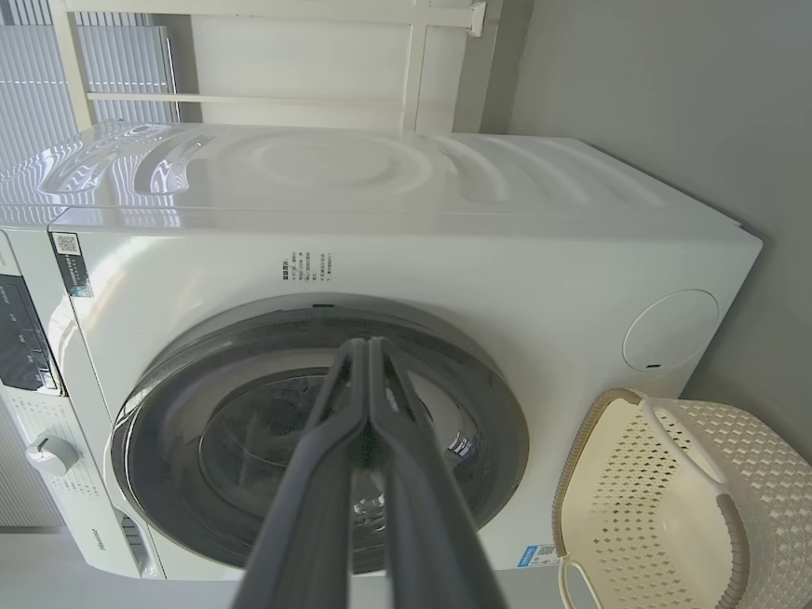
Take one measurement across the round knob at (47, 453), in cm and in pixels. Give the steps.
Actual span ≈ 5.0 cm
Opposite edges: (31, 442), (69, 467)
Span in the image = √((69 − 31)² + (467 − 442)²) = 45 px
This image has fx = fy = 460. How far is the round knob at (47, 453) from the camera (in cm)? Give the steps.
Distance from the camera = focal length × actual span ÷ span in the image = 460 × 5.0 ÷ 45 = 51.1 cm
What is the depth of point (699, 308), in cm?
47.2
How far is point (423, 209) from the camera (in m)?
0.438
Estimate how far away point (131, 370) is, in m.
0.447
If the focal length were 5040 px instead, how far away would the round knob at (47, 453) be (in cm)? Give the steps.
Distance from the camera = focal length × actual span ÷ span in the image = 5040 × 5.0 ÷ 45 = 560.0 cm
